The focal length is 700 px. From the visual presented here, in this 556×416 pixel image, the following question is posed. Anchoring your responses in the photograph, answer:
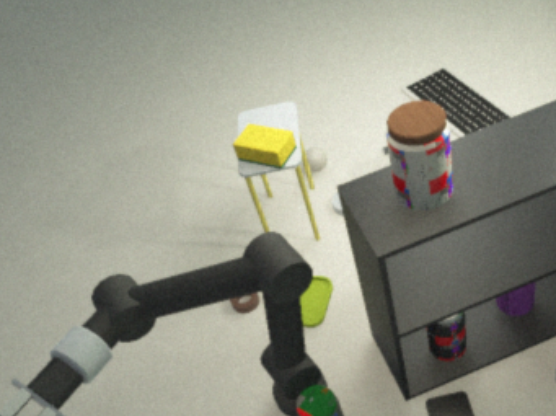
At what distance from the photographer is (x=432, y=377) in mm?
1156

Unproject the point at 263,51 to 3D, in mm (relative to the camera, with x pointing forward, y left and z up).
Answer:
(2019, 38, 437)

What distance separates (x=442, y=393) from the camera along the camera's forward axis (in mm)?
1140

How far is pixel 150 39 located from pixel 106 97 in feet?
0.910

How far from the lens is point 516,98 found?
64.13 inches

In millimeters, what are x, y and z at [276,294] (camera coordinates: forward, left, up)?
(961, 2, -120)

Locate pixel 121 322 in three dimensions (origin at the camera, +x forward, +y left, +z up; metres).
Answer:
(1.029, 0.229, -0.168)

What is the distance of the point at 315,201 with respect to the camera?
1543 millimetres

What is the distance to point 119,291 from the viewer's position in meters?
1.048

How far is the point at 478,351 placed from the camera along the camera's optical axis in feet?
3.840

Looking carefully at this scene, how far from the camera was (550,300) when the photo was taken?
3.961ft

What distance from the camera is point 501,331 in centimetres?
118.7

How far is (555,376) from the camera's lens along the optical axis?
1104 mm
